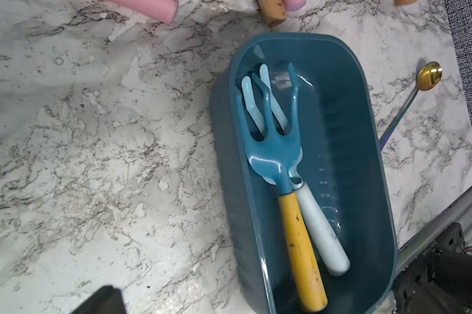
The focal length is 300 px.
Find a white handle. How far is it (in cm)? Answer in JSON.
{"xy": [324, 238], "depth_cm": 30.3}
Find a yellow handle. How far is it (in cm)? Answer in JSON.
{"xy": [303, 260], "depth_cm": 26.8}
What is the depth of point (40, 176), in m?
0.20
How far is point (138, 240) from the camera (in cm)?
22.9
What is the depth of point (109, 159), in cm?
22.4
